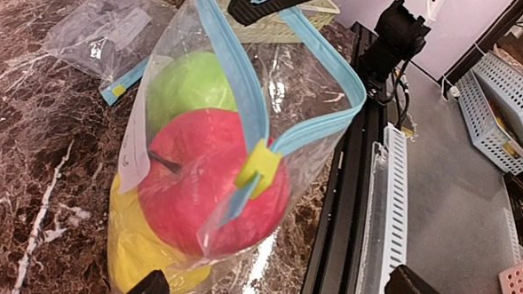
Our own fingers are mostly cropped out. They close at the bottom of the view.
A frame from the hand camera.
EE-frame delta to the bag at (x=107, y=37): 19.0 cm left, then 5.6 cm up, then 25.0 cm forward
